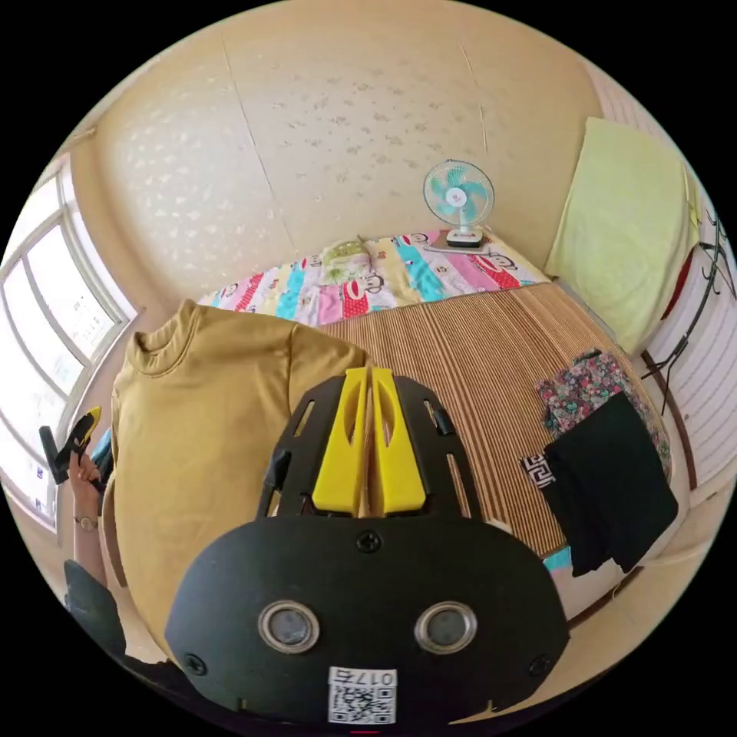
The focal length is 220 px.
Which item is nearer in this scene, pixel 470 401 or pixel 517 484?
pixel 517 484

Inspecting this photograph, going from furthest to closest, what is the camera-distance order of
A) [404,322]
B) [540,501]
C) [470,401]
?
[404,322] > [470,401] > [540,501]

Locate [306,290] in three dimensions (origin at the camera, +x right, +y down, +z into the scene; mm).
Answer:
(-352, -487, 1129)

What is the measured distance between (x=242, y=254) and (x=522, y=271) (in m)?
1.84

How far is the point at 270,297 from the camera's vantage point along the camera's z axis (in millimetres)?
1166

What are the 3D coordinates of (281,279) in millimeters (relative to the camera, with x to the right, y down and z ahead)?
(-581, -644, 1276)

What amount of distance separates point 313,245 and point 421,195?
2.696ft

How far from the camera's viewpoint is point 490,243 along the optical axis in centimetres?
108.3

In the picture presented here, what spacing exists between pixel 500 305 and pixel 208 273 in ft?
6.68

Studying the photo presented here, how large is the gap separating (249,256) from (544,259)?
8.077 ft

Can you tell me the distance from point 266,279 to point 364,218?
2.643 ft

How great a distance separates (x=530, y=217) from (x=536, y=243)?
0.807 ft

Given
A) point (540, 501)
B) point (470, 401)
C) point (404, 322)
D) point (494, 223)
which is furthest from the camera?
point (494, 223)

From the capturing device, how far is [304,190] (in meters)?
1.04

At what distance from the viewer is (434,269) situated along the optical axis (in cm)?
100.5

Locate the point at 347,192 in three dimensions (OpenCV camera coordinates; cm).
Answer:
(-14.0, -118.1, 107.9)

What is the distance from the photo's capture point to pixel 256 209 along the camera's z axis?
3.537 feet

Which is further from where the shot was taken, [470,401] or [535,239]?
[535,239]

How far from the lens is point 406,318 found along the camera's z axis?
0.81 m

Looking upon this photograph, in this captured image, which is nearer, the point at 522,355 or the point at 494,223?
the point at 522,355

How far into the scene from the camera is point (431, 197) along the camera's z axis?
3.205 ft

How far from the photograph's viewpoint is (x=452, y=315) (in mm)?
773

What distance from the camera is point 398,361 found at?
69.6cm
